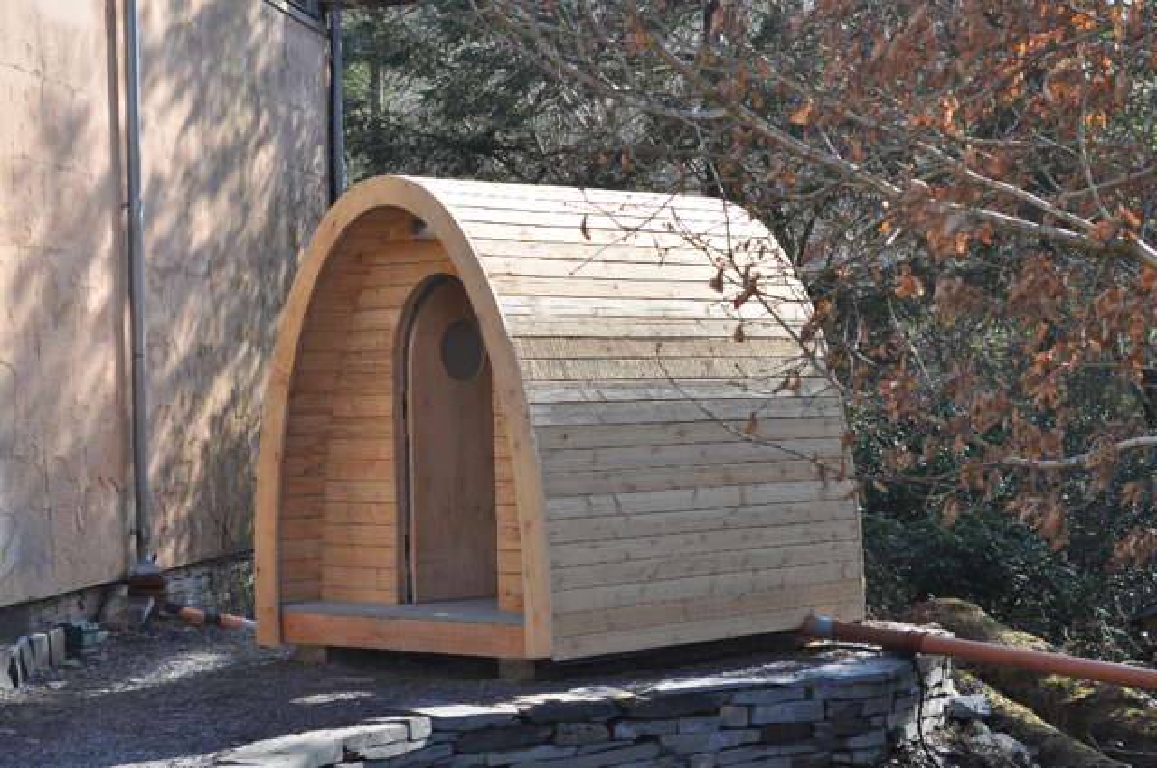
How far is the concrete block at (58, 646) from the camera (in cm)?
1668.6
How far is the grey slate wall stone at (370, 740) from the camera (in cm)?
1221.0
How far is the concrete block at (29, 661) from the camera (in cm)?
1574.7
